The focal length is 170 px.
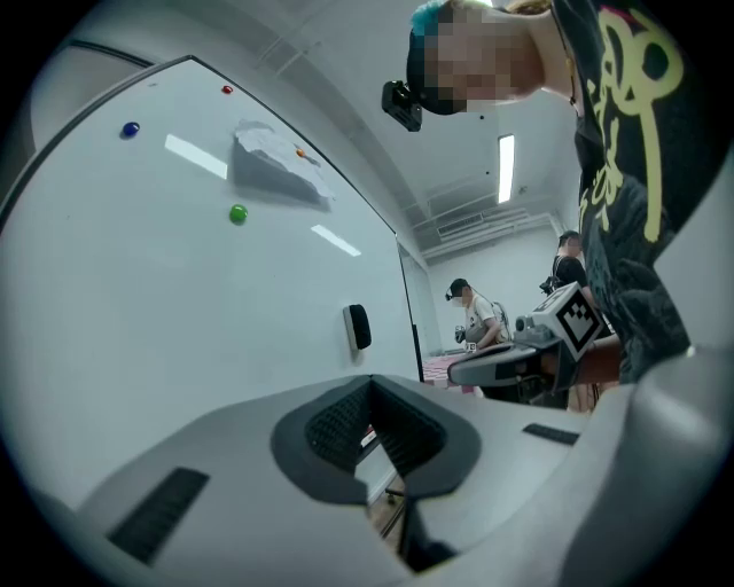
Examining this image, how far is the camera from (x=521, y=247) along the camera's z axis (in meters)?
2.830

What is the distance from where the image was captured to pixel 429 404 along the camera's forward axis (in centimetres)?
7.0

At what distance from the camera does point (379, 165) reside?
219.9 centimetres

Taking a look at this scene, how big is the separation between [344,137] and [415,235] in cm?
240.6

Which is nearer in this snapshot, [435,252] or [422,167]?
[422,167]

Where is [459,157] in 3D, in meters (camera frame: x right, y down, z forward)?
(1.354, -2.041, 1.998)

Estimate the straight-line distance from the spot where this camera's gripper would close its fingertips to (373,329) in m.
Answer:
0.415

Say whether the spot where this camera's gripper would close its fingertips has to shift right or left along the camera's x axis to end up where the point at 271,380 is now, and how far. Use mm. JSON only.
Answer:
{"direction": "left", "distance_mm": 154}

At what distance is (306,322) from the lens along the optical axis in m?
0.319

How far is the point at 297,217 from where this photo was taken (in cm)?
36.1

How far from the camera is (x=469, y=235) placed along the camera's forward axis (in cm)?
318.4

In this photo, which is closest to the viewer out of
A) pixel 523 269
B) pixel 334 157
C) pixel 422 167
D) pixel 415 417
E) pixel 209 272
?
pixel 415 417

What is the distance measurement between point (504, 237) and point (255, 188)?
14.039 feet

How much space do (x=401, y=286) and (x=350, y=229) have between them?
0.415m

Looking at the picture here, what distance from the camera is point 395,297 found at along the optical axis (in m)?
0.743

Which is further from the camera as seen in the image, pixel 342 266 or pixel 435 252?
pixel 435 252

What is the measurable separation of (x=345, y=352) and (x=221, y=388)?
0.261m

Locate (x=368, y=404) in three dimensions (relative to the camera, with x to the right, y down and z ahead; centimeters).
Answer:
(0.0, 6.7, 9.5)

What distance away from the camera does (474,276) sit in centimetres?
326.0

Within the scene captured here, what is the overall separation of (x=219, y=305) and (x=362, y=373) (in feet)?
1.148

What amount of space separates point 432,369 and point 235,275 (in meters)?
1.473

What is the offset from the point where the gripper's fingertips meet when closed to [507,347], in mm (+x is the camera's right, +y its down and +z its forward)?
(171, 15, 72)

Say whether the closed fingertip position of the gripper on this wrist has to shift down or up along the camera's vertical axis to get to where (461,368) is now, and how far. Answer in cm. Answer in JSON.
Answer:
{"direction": "down", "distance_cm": 2.4}

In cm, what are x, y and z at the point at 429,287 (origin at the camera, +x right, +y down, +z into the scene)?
(131.7, -16.3, 358.9)

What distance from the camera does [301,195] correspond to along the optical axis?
1.263 feet

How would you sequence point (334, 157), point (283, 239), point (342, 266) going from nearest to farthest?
point (283, 239) < point (342, 266) < point (334, 157)

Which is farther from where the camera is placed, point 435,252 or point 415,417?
point 435,252
